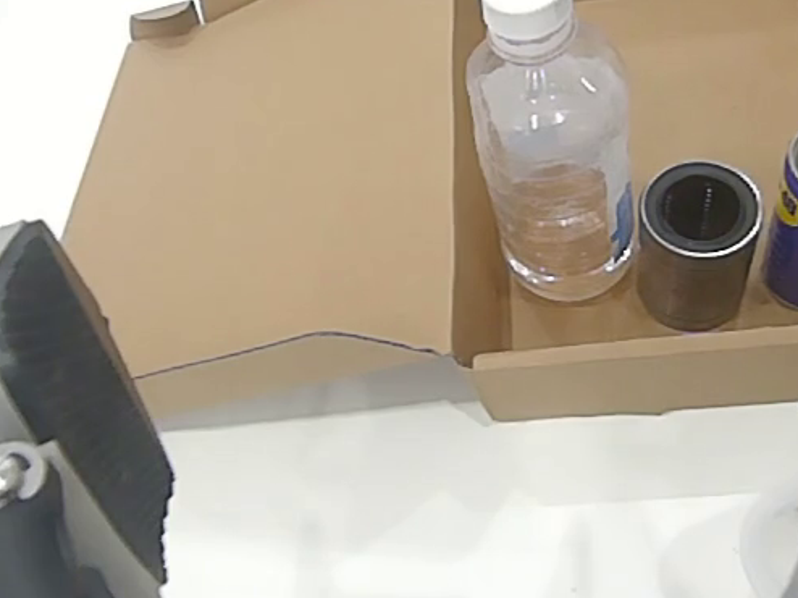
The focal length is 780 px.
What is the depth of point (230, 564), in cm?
35.4
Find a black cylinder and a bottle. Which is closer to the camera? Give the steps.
Black cylinder: pixel (700, 218), depth: about 33.6 cm
Bottle: pixel (548, 89), depth: about 29.5 cm
Comparison: 29.5 < 33.6
Closer: bottle
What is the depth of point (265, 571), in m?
0.35
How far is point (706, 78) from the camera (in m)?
0.45
